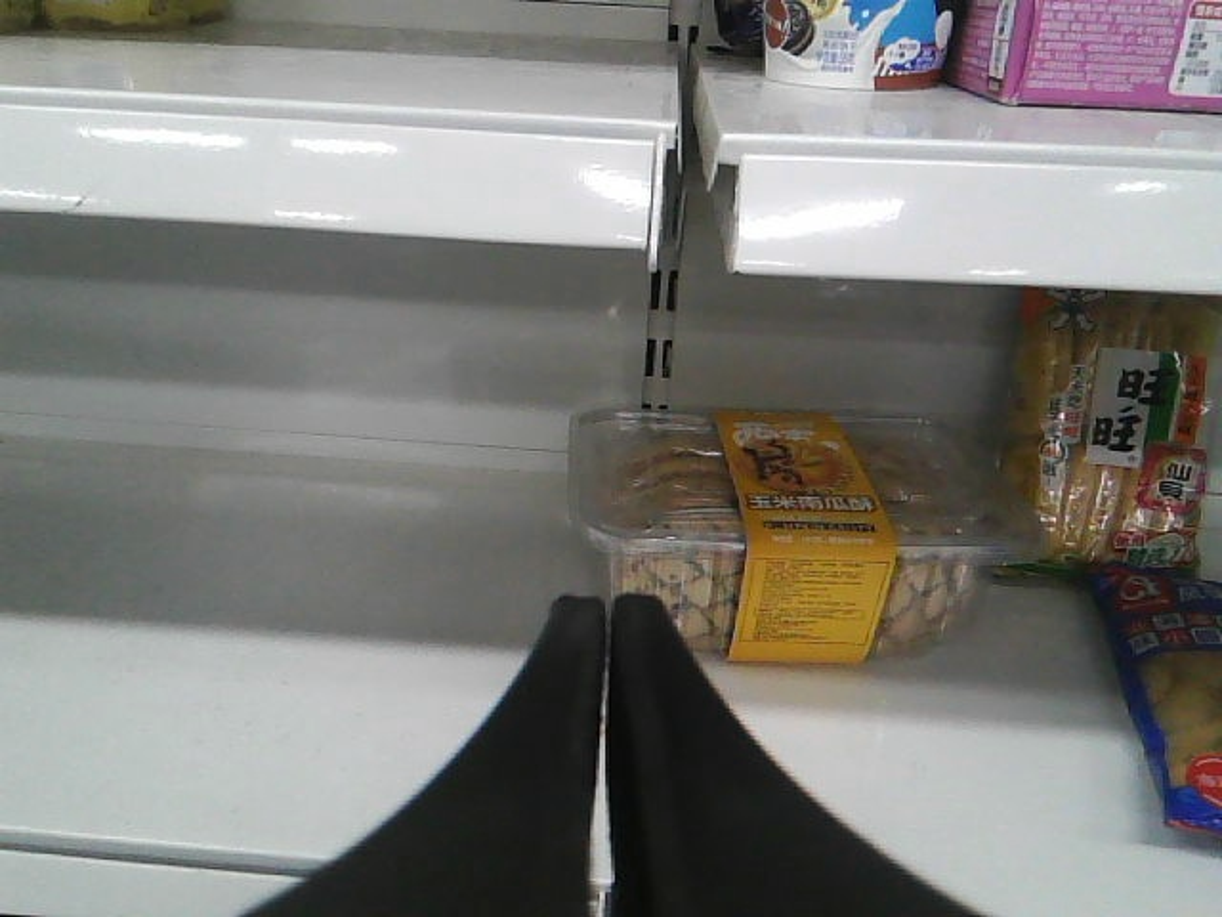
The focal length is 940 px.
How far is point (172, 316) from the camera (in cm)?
67.0
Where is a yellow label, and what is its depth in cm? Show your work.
Position in the image: (821, 535)
Edges: (747, 539), (892, 530)
Apparent size = sqrt((892 - 747)^2 + (539 - 530)^2) = 145 px
Actual size ≈ 7.2 cm
Depth = focal length * actual size / apparent size = 940 * 7.2 / 145 = 46.7 cm
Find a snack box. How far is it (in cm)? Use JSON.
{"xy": [655, 505], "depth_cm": 48.8}
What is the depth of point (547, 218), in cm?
25.4
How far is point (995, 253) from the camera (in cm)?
22.8
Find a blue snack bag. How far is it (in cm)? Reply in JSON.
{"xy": [1159, 616], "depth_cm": 50.9}
